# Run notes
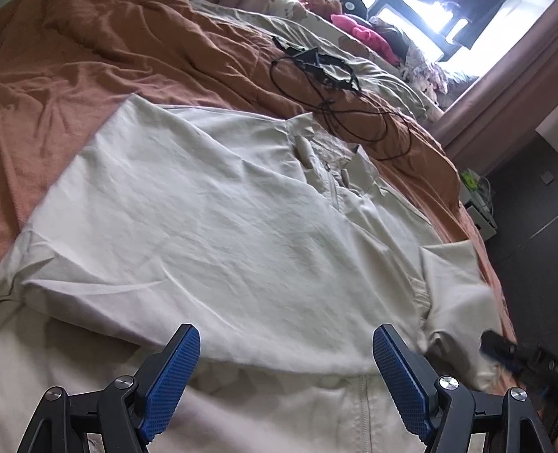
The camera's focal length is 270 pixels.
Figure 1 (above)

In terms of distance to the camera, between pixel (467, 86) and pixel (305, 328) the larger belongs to pixel (467, 86).
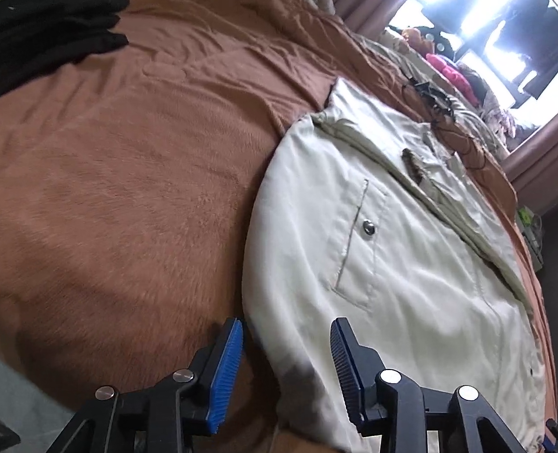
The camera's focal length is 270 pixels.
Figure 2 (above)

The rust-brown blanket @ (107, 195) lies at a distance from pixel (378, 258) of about 21.7 centimetres.
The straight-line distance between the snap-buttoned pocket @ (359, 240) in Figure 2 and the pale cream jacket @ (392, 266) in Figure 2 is 4.3 centimetres.
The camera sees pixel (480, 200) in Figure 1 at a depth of 137.0 centimetres.
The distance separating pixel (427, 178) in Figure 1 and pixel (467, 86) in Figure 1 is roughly 150.6 centimetres.
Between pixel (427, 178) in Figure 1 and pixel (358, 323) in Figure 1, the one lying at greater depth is pixel (427, 178) in Figure 1.
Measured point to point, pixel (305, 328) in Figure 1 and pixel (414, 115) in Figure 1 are 110.0 centimetres apart.
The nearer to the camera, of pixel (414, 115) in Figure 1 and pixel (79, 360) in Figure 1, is pixel (79, 360) in Figure 1.
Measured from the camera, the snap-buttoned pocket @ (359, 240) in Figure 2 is 22.6 centimetres away.
